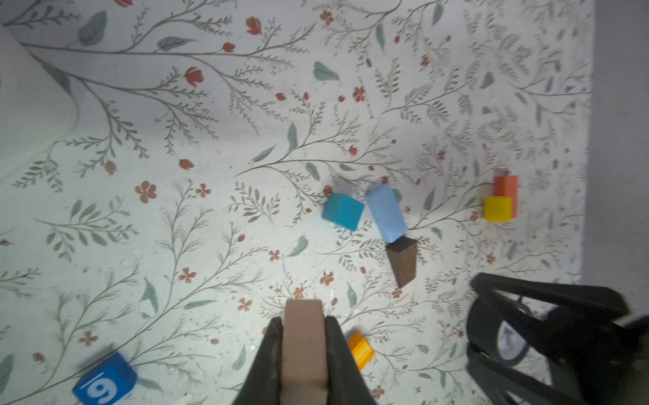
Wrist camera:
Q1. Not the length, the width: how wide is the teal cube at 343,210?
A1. About 1.5 in.

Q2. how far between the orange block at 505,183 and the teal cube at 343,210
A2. About 10.9 in.

